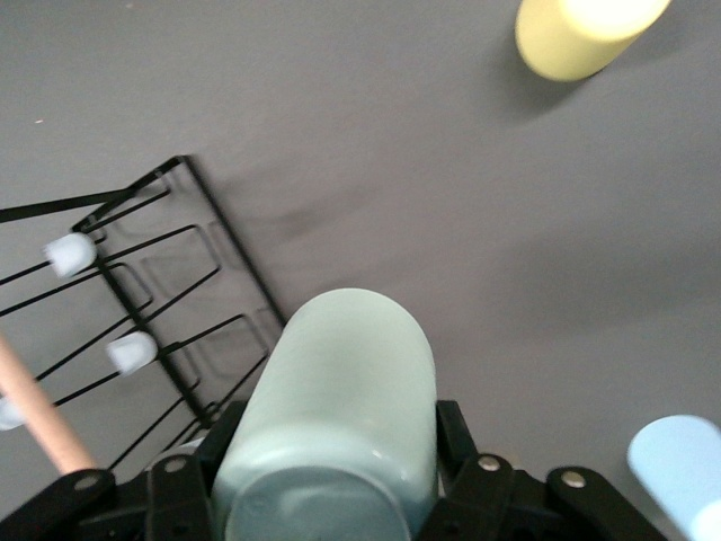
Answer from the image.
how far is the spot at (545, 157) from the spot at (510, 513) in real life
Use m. 0.286 m
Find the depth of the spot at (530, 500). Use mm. 104 mm
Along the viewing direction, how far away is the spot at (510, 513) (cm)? 10.0 cm
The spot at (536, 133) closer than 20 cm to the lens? no
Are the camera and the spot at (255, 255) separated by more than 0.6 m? no
